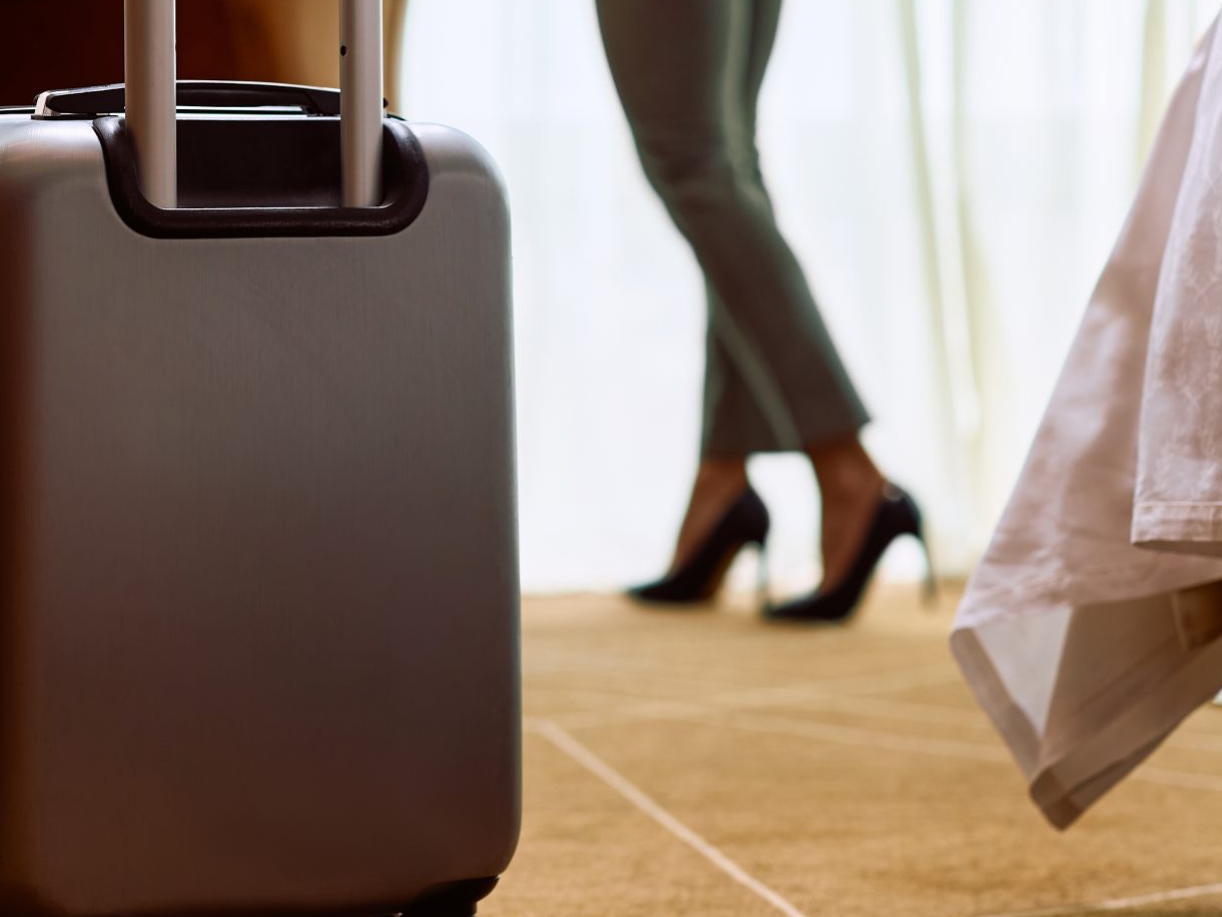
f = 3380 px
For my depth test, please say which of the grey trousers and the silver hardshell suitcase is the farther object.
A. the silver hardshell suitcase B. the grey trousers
B
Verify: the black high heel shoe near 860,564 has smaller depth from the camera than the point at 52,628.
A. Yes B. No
B
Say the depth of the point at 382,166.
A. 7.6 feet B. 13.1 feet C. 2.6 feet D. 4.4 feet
A
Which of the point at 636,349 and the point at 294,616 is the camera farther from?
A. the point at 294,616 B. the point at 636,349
B
